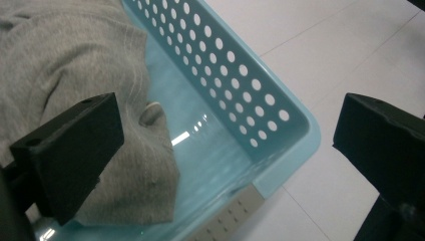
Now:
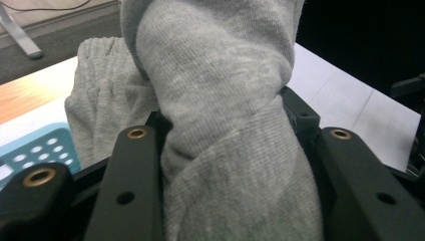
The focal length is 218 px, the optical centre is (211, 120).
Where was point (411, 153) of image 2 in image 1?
out of view
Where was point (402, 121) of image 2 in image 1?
out of view
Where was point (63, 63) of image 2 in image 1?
out of view
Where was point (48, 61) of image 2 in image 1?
out of view
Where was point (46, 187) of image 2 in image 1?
on the gripper
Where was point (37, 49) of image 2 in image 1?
out of view
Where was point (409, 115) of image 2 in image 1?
out of view
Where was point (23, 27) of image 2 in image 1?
out of view
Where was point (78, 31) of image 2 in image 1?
out of view
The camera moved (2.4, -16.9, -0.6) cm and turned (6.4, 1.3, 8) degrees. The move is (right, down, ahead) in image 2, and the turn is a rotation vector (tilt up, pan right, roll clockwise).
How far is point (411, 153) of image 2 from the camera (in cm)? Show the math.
In image 1: out of view, so can't triangulate
Estimated depth ≈ 41.0 cm
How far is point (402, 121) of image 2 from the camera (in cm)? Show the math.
In image 1: out of view, so can't triangulate
Estimated depth ≈ 45.3 cm
